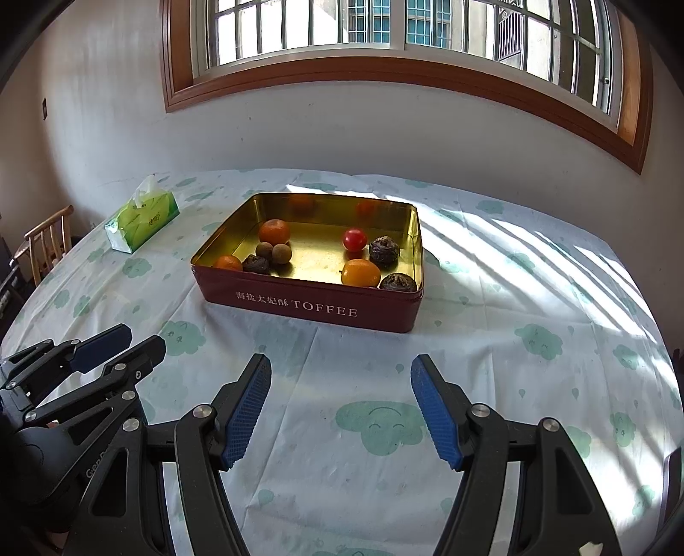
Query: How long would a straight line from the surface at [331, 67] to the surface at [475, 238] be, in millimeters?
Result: My estimate is 526 millimeters.
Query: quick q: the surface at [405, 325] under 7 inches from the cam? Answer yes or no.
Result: no
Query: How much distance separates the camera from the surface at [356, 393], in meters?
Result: Around 0.200 meters.
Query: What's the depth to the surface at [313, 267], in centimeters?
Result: I'd estimate 31.4 centimeters.
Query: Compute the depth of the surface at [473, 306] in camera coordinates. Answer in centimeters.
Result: Its depth is about 26.6 centimeters.
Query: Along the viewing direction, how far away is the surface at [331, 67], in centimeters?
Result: It's roughly 47.0 centimeters from the lens.
